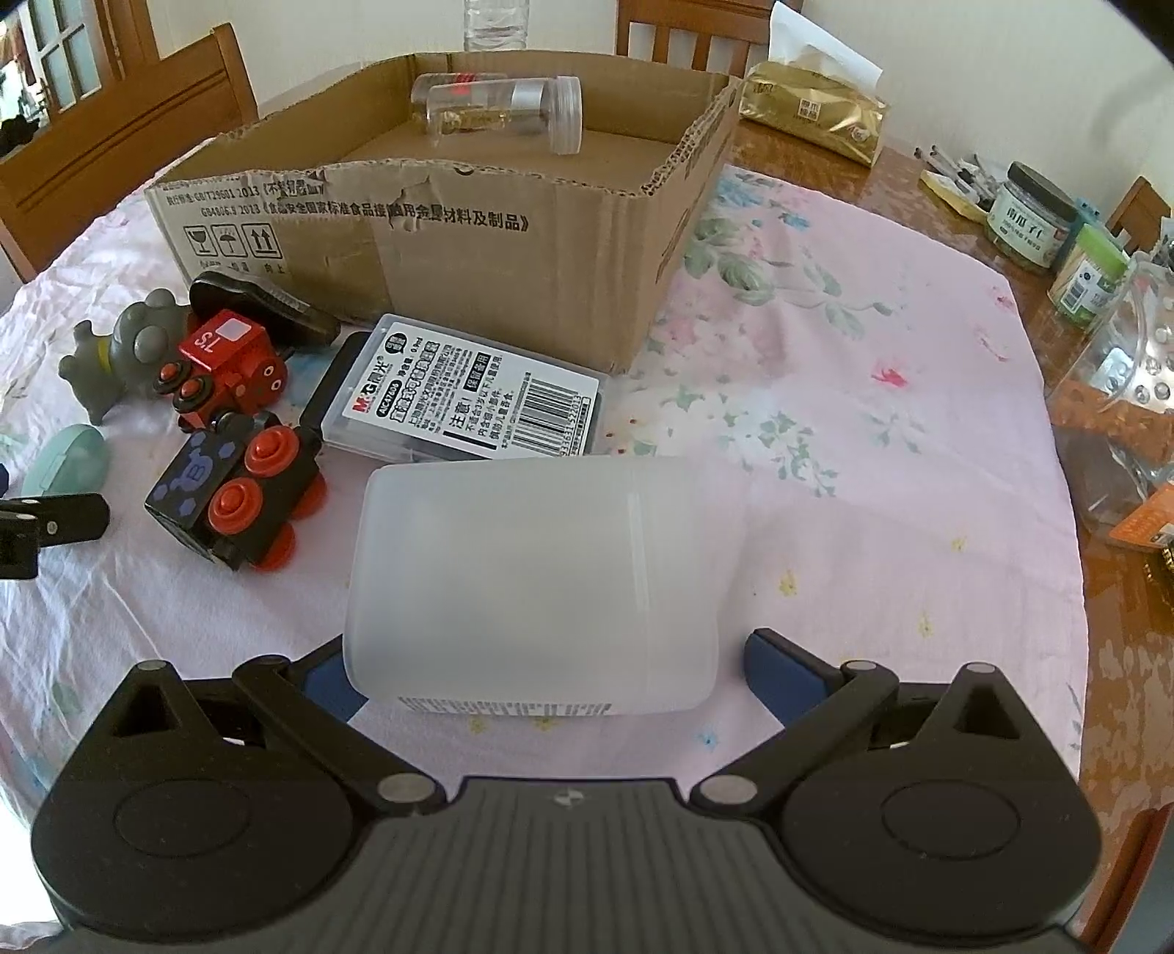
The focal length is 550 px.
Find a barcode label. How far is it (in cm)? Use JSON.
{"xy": [552, 419], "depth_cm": 17.4}
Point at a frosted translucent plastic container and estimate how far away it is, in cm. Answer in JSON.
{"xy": [544, 584], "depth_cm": 11.3}
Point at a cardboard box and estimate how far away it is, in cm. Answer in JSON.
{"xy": [503, 240], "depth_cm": 15.8}
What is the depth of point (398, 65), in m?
0.293
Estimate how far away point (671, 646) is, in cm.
11.2
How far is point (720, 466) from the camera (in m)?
0.182
